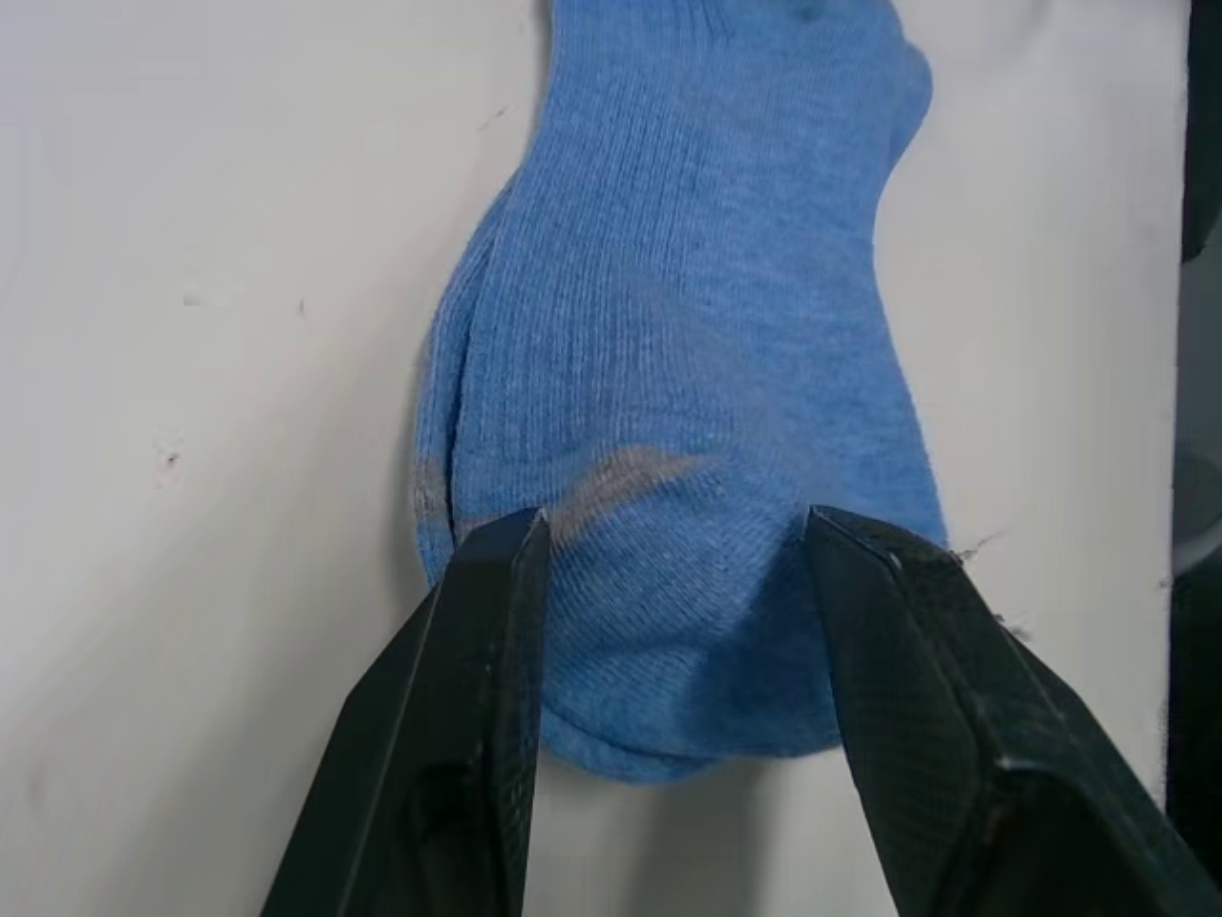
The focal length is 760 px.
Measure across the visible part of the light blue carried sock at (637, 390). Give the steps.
True span ≈ 8.0 cm
Opposite edges: (422, 390), (905, 390)
Span in the image = 905 − 422 = 483 px
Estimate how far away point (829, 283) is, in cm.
13.5
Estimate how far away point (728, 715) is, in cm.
9.5
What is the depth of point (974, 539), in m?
0.137
